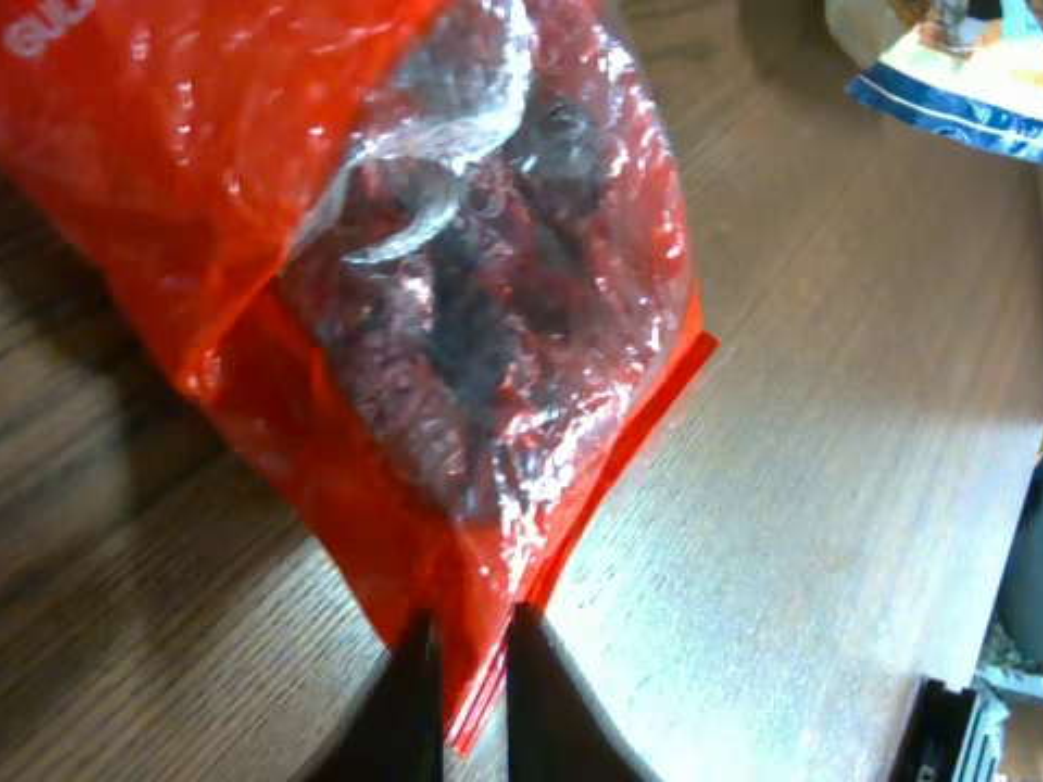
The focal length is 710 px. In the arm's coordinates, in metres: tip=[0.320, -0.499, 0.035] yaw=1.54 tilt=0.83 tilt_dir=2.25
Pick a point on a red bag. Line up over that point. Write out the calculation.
Red bag: pixel (359, 187)
Spot straight below the gripper: (398, 613)
Offset right in the picture: about -0.013 m
Offset up in the picture: about 0.062 m
Picture right, in the arm's axes = (cos(yaw), sin(yaw)) = (cos(1.54), sin(1.54)) = (0.031, 1.000)
Picture up, in the arm's axes = (-sin(yaw), cos(yaw)) = (-1.000, 0.031)
Move = offset right * picture right + offset up * picture up = -0.013 * (0.031, 1.000) + 0.062 * (-1.000, 0.031) = (-0.062, -0.011) m
Goal = tip + move = (0.320, -0.499) + (-0.062, -0.011) = (0.258, -0.510) m
Length of the move = sqrt((-0.062)^2 + (-0.011)^2) = 0.063 m
Lined up to begin with (within 0.02 m)? 0.063 >= 0.02, so no
